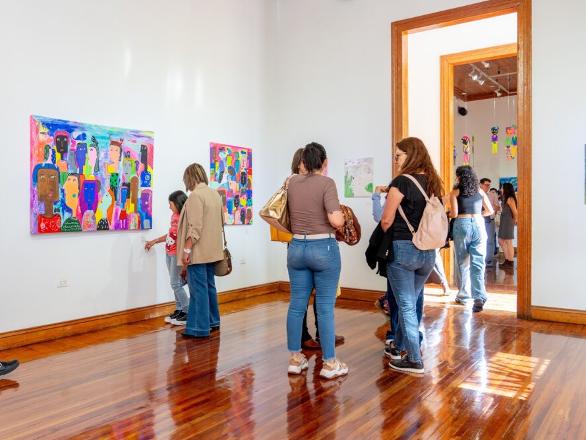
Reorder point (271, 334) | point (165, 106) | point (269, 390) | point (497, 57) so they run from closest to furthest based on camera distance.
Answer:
point (269, 390) → point (271, 334) → point (165, 106) → point (497, 57)

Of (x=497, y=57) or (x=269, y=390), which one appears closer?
(x=269, y=390)

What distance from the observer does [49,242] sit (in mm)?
4727

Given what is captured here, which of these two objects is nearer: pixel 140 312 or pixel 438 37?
pixel 140 312

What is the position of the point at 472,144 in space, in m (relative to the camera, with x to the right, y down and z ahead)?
(4.98, -2.10, 14.63)

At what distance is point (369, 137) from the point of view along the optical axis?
7.00m

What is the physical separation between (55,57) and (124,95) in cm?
84

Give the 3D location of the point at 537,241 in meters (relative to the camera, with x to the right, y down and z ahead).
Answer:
(2.67, 0.23, 5.84)

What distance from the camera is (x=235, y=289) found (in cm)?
695

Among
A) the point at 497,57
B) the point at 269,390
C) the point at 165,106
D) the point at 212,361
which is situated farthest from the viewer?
the point at 497,57

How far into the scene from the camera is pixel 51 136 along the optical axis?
4.70 meters

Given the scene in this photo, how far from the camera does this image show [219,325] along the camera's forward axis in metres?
5.15

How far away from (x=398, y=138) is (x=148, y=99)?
10.4 feet

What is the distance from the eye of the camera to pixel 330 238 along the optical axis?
11.5 feet

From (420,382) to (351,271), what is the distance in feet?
11.7

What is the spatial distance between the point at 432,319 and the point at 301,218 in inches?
111

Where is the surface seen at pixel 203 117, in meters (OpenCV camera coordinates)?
(-1.14, -1.30, 6.48)

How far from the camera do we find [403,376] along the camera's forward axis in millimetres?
3766

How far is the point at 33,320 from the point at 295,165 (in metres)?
2.87

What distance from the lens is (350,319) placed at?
5.71 metres

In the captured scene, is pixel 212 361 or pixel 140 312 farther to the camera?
pixel 140 312

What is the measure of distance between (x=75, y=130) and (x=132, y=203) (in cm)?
98

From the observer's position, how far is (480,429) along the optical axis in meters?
2.87
